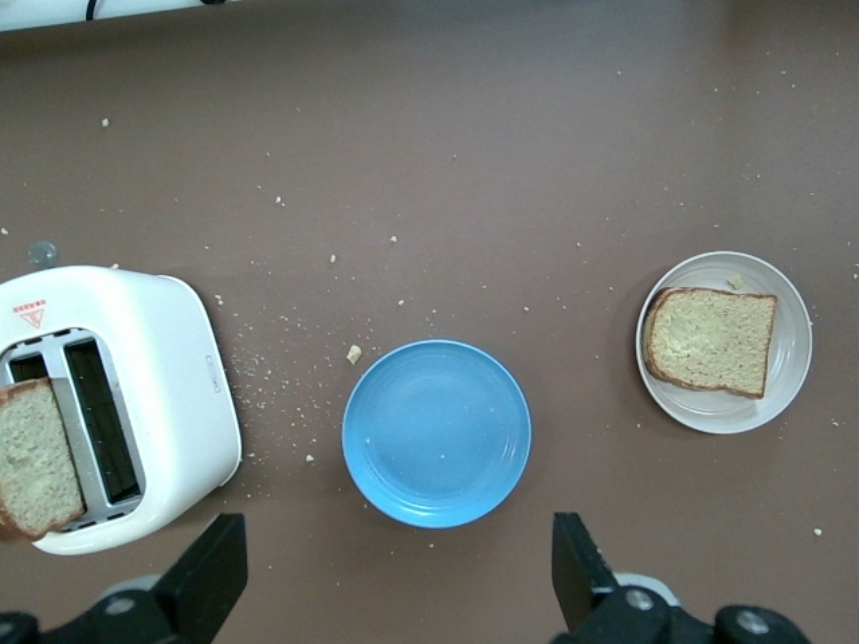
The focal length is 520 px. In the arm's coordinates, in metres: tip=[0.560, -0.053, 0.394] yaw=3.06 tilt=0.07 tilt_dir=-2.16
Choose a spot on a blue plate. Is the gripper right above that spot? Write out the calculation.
Blue plate: pixel (436, 421)
Where the gripper would land: (413, 376)
Error right in the picture ≈ 0.024 m
Error up in the picture ≈ -0.050 m
Picture right, in the arm's axes = (cos(yaw), sin(yaw)) = (cos(3.06), sin(3.06)) = (-0.997, 0.082)
Picture up, in the arm's axes = (-sin(yaw), cos(yaw)) = (-0.082, -0.997)
Move = error right × picture right + error up × picture up = 0.024 × (-0.997, 0.082) + (-0.050) × (-0.082, -0.997) = (-0.020, 0.052) m
New position = tip + move = (0.560, -0.053) + (-0.020, 0.052) = (0.540, -0.001) m
Length of the move = √((-0.020)² + 0.052²) = 0.056 m
Lined up (within 0.02 m)? 0.056 ≥ 0.02, so no
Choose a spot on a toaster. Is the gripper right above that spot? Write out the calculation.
Toaster: pixel (124, 345)
Where the gripper would land: (413, 376)
Error right in the picture ≈ -0.219 m
Error up in the picture ≈ 0.047 m
Picture right, in the arm's axes = (cos(yaw), sin(yaw)) = (cos(3.06), sin(3.06)) = (-0.997, 0.082)
Picture up, in the arm's axes = (-sin(yaw), cos(yaw)) = (-0.082, -0.997)
Move = error right × picture right + error up × picture up = -0.219 × (-0.997, 0.082) + 0.047 × (-0.082, -0.997) = (0.214, -0.065) m
New position = tip + move = (0.560, -0.053) + (0.214, -0.065) = (0.774, -0.118) m
Length of the move = √(0.214² + (-0.065)²) = 0.224 m
Lined up (within 0.02 m)? 0.224 ≥ 0.02, so no
